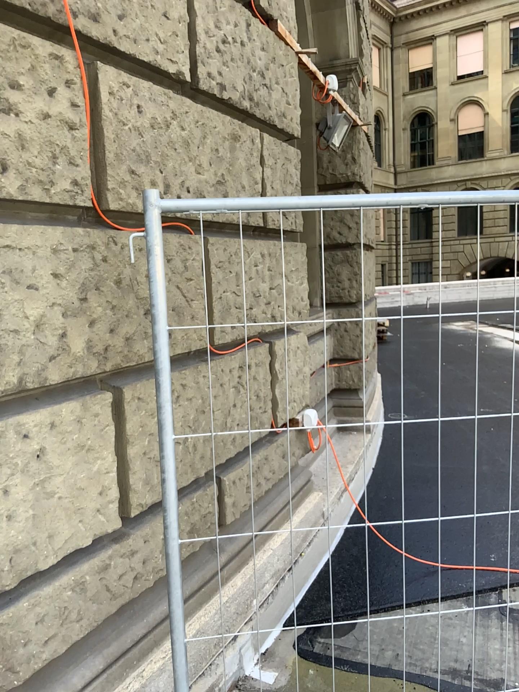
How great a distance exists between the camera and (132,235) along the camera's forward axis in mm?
1938

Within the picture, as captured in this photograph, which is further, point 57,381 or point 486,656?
point 486,656

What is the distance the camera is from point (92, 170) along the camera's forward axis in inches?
70.1

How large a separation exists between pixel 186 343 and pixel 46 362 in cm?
71

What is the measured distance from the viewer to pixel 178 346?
221 cm

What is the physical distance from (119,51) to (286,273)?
146 centimetres

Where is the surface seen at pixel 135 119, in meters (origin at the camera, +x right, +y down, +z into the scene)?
(-0.42, -0.75, 1.92)

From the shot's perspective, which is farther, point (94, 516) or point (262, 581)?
point (262, 581)

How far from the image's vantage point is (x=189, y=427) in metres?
2.24

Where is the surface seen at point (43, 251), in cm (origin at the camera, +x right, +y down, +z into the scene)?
(-61, -26, 162)

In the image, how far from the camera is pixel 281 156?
10.1 feet

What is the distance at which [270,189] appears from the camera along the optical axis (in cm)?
294

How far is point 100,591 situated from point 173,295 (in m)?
1.08

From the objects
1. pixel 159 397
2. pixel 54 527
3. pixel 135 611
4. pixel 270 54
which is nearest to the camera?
pixel 159 397

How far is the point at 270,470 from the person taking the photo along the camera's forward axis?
2.96 meters

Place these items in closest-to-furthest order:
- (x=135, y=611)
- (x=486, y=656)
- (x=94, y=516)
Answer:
(x=94, y=516) → (x=135, y=611) → (x=486, y=656)

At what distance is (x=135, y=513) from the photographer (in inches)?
78.2

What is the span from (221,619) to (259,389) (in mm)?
1020

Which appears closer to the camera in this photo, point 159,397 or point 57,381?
point 159,397

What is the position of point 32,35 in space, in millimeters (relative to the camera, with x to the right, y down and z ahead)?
(-617, -835, 1566)

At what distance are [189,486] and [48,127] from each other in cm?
137

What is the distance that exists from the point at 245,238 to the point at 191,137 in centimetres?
66

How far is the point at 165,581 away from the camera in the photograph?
217 centimetres
